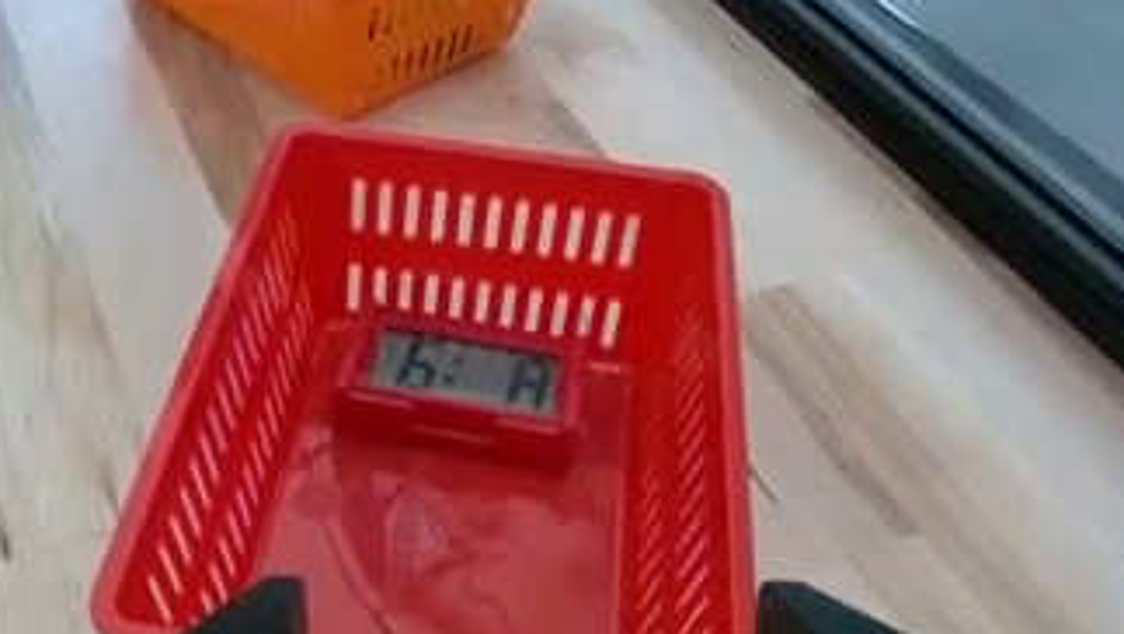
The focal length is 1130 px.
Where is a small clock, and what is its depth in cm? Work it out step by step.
Pixel: (468, 388)
Endpoints: (343, 369), (577, 406)
Size in the image = √((577 - 343)² + (406 - 369)²) = 237 px
Physical size ≈ 6.0 cm
Depth = focal length × physical size / size in the image = 1130 × 6.0 / 237 = 28.6 cm
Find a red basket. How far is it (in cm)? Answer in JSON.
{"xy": [530, 590], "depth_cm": 26.4}
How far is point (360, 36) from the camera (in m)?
0.367
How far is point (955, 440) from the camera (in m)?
0.306
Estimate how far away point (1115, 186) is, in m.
1.975
